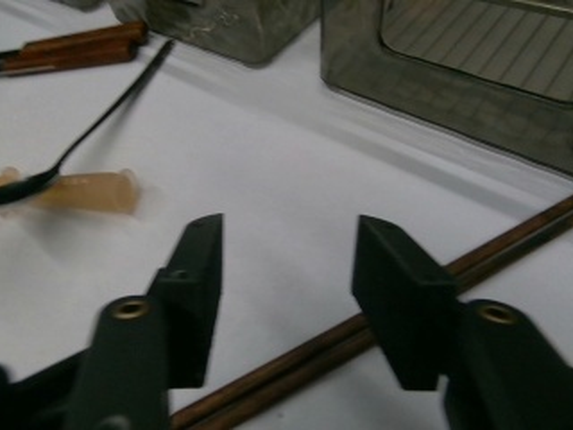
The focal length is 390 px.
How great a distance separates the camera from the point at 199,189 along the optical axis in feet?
0.61

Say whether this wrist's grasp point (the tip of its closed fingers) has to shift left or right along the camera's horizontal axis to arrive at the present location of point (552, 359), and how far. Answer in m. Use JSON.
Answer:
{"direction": "right", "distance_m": 0.041}

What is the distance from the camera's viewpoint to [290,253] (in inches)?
6.31

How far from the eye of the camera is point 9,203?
0.15 meters

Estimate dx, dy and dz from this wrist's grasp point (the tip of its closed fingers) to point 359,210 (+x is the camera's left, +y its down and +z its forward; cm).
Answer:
(-3.2, -0.9, 5.7)

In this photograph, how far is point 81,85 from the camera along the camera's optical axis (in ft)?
0.80

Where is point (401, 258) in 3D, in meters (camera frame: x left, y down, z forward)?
(-0.023, 0.009, 0.081)

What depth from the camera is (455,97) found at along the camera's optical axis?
0.562ft

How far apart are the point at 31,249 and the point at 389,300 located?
0.17m

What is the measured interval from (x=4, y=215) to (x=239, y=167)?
124mm

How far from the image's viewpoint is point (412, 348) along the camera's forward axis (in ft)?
0.25

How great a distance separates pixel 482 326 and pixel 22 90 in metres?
0.30

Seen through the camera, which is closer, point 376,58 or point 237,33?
point 376,58

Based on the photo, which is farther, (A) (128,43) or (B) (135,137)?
(A) (128,43)

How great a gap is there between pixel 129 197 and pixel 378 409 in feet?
0.44

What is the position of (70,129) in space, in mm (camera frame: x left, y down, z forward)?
(128, -51, 220)

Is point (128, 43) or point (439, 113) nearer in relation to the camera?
point (439, 113)

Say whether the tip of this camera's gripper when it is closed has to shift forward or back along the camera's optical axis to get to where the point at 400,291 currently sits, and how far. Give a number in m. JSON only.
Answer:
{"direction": "back", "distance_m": 0.033}

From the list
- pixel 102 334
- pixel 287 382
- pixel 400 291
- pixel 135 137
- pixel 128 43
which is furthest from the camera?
pixel 128 43

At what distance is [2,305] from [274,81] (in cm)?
17.8

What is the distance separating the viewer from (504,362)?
0.06m

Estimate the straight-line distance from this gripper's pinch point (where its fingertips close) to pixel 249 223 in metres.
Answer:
0.06

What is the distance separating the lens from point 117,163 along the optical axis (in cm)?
20.0

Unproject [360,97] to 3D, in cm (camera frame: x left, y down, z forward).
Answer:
(-3.9, -6.2, 21.0)

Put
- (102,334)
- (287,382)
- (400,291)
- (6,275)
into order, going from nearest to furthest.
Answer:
(102,334), (400,291), (287,382), (6,275)

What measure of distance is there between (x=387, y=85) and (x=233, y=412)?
154 mm

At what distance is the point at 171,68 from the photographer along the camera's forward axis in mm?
244
